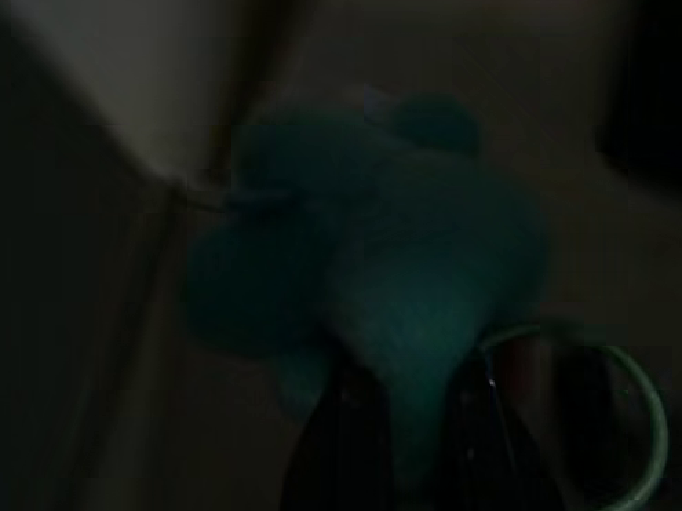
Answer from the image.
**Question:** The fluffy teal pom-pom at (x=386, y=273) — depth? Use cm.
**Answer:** Roughly 9.0 cm from the viewpoint.

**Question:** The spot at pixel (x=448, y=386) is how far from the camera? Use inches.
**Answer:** About 3.2 in.

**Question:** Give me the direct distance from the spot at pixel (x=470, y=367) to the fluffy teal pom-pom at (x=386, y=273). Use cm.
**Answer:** Somewhere around 2.0 cm.

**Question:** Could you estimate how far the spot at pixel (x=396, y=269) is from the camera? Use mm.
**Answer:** Close to 90 mm.

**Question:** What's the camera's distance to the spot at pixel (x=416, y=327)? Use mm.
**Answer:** Roughly 84 mm from the viewpoint.

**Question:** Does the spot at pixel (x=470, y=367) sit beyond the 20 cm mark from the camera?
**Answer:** no

